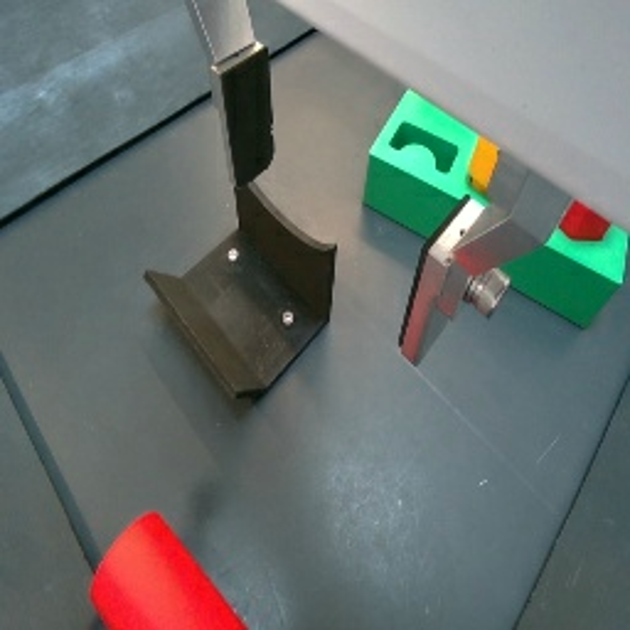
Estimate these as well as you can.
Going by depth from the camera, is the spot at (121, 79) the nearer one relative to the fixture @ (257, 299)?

No.

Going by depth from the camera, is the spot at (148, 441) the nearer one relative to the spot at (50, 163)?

Yes.

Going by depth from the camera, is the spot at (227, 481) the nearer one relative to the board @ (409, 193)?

Yes.

